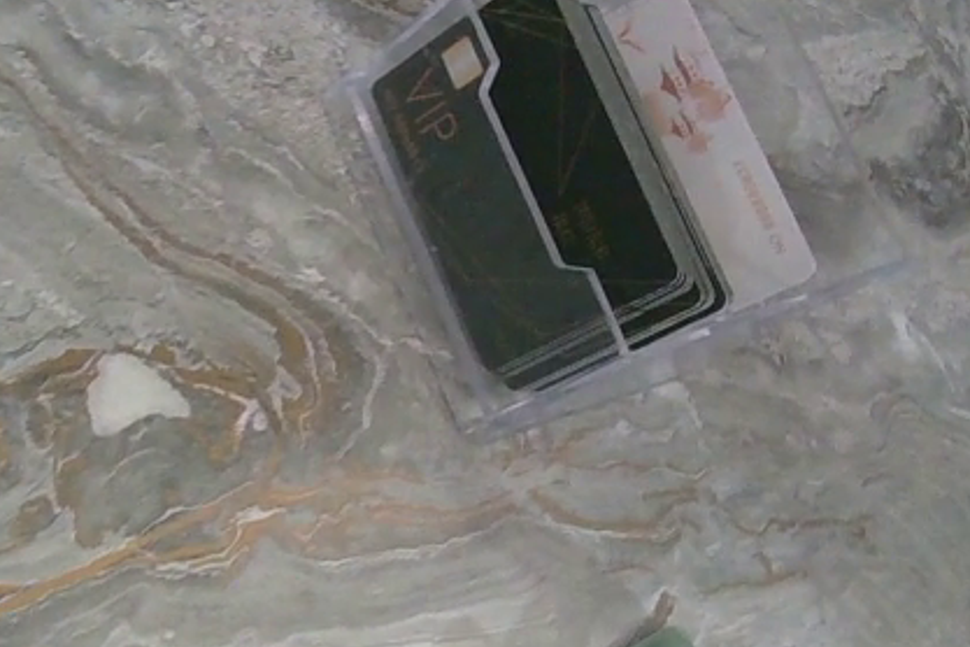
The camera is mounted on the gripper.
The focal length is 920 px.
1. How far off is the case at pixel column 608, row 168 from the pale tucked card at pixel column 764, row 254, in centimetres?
about 5.1 cm
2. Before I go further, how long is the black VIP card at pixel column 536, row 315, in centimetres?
about 9.4 cm
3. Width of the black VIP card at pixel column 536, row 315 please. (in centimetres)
about 5.7 cm
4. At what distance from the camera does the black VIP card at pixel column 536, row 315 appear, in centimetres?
about 22.7 cm
